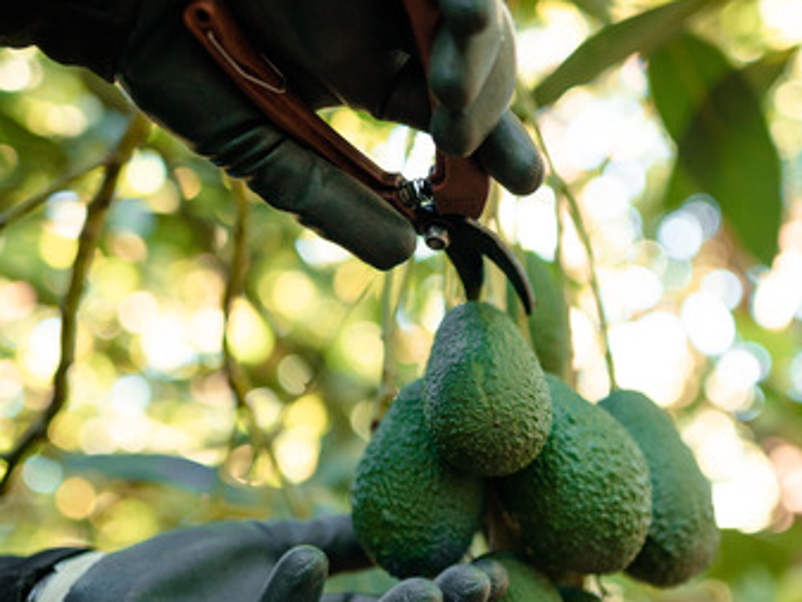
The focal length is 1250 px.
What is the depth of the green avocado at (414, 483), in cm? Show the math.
Opposite edges: (418, 379), (416, 577)
True span ≈ 11.6 cm
Span in pixels = √((418 - 416)² + (577 - 379)²) = 198 px
Distance = focal length · true span / span in pixels = 1250 · 11.6 / 198 = 73.2 cm
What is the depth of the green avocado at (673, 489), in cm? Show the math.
Opposite edges: (638, 391), (670, 588)
True span ≈ 13.1 cm
Span in pixels = √((670 - 638)² + (588 - 391)²) = 200 px
Distance = focal length · true span / span in pixels = 1250 · 13.1 / 200 = 81.9 cm
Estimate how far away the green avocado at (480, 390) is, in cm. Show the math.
Opposite edges: (485, 301), (485, 479)
True span ≈ 9.9 cm
Span in pixels = 479 - 301 = 178 px
Distance = focal length · true span / span in pixels = 1250 · 9.9 / 178 = 69.5 cm
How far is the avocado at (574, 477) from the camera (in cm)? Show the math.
Opposite edges: (554, 376), (554, 577)
True span ≈ 11.8 cm
Span in pixels = 577 - 376 = 201 px
Distance = focal length · true span / span in pixels = 1250 · 11.8 / 201 = 73.4 cm
